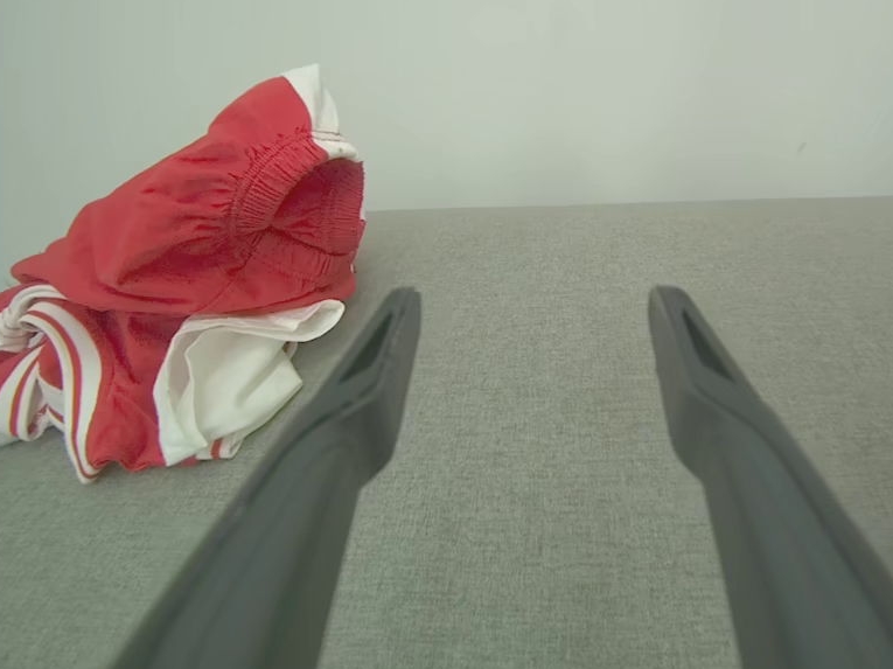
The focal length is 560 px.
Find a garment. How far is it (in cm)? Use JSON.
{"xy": [223, 238], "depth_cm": 26.6}
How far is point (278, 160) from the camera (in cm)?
25.3
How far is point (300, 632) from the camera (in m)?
0.062
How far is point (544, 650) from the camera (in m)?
0.185
